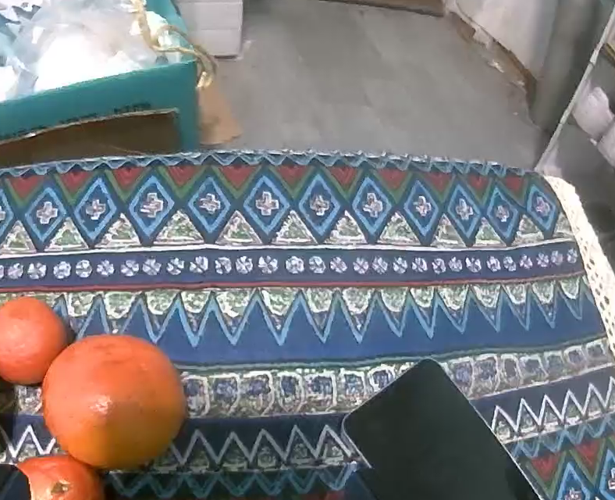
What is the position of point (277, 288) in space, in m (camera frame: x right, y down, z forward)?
(-0.018, 0.023, 0.290)

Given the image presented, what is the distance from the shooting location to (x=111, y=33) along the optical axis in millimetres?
446

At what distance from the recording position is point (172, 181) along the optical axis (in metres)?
0.30

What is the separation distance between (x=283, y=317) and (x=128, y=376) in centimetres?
11.1

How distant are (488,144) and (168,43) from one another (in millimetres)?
901

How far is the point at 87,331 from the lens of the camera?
0.25 metres

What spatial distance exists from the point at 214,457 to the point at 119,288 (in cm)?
11.5

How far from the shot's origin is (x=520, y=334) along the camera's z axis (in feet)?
0.98

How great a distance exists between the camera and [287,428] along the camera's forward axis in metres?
0.24

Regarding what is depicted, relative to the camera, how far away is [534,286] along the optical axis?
32.2 centimetres

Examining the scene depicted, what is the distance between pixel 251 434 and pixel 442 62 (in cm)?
137.6

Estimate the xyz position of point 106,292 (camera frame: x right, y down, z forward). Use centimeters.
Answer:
(-11.8, 2.3, 26.6)

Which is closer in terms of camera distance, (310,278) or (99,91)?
(310,278)

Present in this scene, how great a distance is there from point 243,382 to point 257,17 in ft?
4.36

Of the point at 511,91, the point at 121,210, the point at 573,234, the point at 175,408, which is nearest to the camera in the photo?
the point at 175,408

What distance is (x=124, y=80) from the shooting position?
0.43 meters

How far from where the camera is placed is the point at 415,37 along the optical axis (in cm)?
143.1

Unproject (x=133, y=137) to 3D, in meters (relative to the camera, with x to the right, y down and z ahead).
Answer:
(-0.178, -0.126, 0.482)

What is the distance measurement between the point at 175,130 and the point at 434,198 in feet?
0.96

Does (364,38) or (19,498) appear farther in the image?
(364,38)

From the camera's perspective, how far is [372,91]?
3.780 ft

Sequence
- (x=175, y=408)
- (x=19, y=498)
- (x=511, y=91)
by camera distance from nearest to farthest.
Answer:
1. (x=19, y=498)
2. (x=175, y=408)
3. (x=511, y=91)
